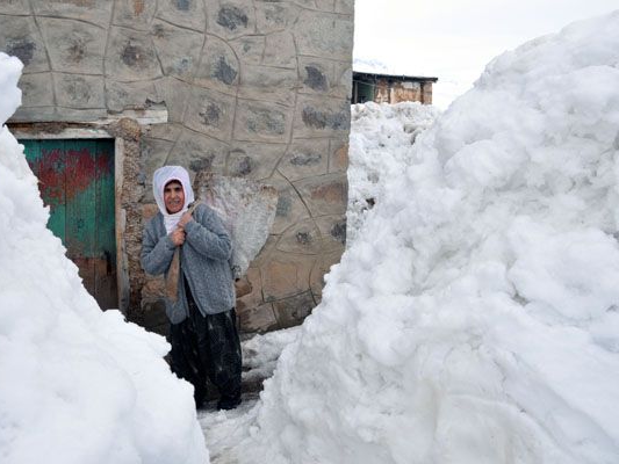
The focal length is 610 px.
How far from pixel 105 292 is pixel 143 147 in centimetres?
113

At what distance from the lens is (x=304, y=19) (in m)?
4.96

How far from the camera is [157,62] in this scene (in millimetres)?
4379

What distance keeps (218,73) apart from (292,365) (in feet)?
9.06

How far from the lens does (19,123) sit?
399cm

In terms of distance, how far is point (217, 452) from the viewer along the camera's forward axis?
2836mm

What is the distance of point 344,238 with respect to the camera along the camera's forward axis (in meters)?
5.48

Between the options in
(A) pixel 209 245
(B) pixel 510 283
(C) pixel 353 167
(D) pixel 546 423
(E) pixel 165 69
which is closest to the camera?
(D) pixel 546 423

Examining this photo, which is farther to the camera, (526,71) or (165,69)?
(165,69)

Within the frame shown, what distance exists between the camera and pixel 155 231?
11.9 ft

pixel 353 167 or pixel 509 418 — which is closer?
pixel 509 418

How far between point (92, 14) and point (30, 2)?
1.26 feet

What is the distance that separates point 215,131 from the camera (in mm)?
4699

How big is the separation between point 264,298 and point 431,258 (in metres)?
3.12

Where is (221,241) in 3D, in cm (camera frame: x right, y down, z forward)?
(-50, 6, 348)

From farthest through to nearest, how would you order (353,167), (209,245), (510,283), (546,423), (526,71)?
1. (353,167)
2. (209,245)
3. (526,71)
4. (510,283)
5. (546,423)

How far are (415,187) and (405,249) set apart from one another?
0.83 feet

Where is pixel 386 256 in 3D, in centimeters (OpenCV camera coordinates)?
(28, 9, 226)

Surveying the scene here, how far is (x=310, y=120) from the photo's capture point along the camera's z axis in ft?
16.8

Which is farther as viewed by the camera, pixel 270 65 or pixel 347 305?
pixel 270 65

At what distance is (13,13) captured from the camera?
153 inches

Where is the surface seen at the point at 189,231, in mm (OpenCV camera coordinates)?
(-676, -3, 3434)

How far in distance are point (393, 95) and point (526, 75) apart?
1672 cm
